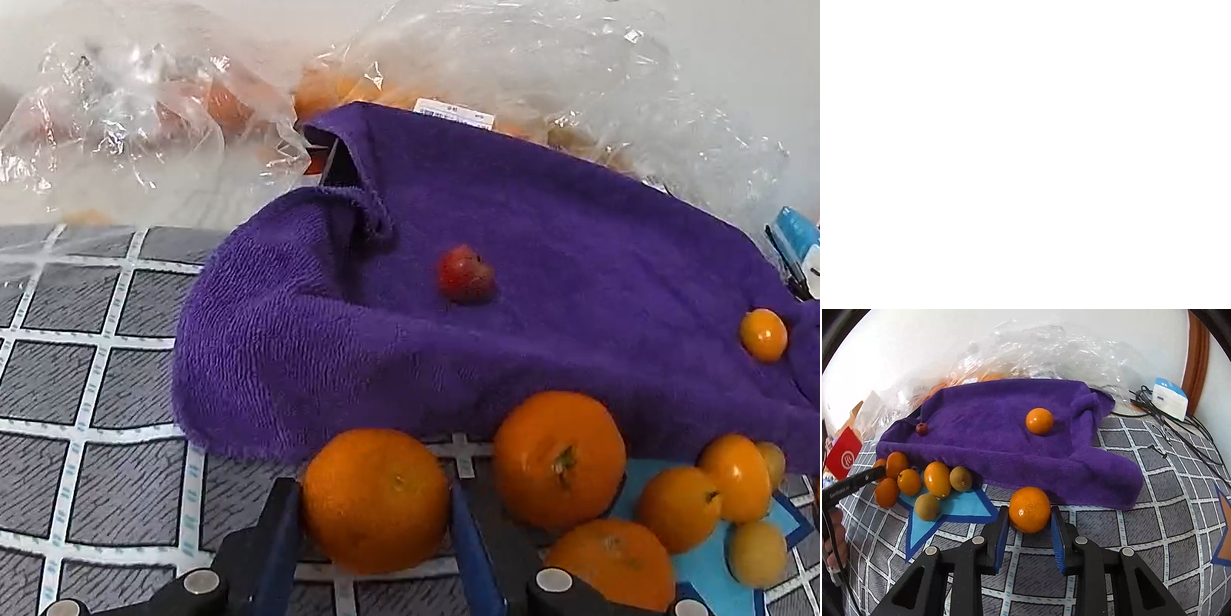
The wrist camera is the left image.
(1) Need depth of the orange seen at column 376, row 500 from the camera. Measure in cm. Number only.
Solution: 10.4
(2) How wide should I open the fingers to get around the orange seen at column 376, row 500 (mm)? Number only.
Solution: 35
